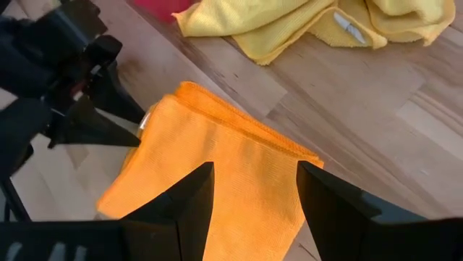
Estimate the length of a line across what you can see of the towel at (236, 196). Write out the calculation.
True size ≈ 17.7 cm
Opposite edges: (141, 144), (298, 231)
Size in the image = √((298 − 141)² + (231 − 144)²) = 179 px
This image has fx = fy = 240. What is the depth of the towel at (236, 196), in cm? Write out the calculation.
Distance from the camera = focal length × true size / size in the image = 240 × 17.7 / 179 = 23.7 cm
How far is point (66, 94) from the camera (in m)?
0.188
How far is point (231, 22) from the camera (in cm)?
25.7
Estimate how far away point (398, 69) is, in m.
0.212
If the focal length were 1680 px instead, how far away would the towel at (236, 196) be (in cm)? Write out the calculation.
Distance from the camera = focal length × true size / size in the image = 1680 × 17.7 / 179 = 166.1 cm
